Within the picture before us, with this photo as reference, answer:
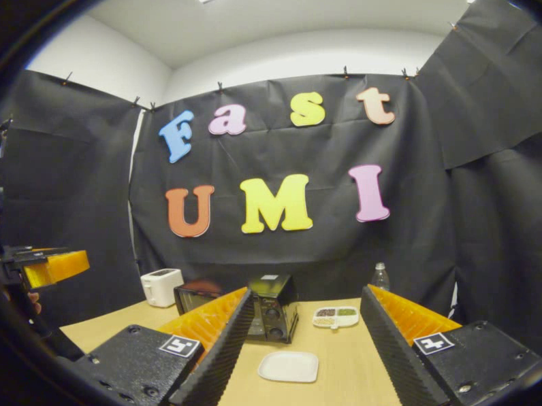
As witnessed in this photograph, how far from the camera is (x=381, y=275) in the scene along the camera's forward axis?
0.597m

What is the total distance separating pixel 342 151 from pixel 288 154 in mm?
276

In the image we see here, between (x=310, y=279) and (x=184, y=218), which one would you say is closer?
(x=310, y=279)

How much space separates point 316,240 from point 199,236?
61.1cm

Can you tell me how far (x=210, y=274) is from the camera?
107.2 centimetres

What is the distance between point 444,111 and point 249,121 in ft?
3.570

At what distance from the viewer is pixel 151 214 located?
3.923ft

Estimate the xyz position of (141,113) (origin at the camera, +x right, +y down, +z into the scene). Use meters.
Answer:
(-1.031, -0.769, 1.344)

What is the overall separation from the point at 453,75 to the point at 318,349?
1409 mm

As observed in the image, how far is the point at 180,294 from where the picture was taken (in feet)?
1.939

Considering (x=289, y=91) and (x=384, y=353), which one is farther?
(x=289, y=91)

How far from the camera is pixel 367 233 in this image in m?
0.928

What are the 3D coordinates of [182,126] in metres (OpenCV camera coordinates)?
(-0.582, -0.549, 1.249)

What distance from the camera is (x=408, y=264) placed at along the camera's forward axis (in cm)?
85.6

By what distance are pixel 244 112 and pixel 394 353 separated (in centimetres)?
133.6

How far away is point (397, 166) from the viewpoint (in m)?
0.935

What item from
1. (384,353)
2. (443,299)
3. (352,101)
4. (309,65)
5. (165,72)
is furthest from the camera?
(165,72)

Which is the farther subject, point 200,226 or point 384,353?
point 200,226

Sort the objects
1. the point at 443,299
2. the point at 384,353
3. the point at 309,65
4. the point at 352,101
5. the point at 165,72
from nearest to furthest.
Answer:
the point at 384,353 → the point at 443,299 → the point at 352,101 → the point at 309,65 → the point at 165,72

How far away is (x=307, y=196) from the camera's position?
104.6 cm

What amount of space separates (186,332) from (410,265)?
3.503ft

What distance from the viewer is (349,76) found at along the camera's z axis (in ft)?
3.653

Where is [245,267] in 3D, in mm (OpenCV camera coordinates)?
(-130, 350, 1009)
